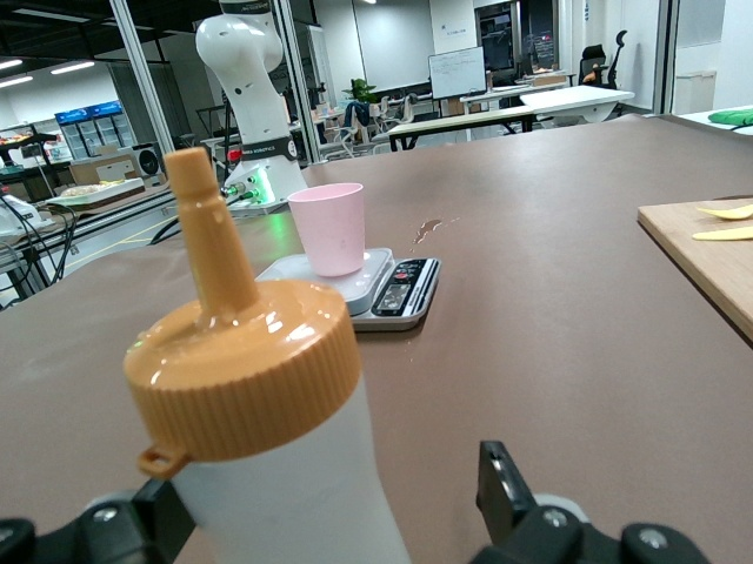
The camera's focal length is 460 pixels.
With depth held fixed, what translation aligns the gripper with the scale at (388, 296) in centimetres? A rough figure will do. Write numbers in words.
two centimetres to the right / one centimetre up
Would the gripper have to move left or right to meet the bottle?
left
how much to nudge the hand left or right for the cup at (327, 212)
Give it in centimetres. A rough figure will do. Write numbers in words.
four centimetres to the left
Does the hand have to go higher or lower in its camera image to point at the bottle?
up
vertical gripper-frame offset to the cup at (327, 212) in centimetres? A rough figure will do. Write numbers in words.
ten centimetres up
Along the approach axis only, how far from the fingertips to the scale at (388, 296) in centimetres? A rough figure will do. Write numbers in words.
twenty-eight centimetres
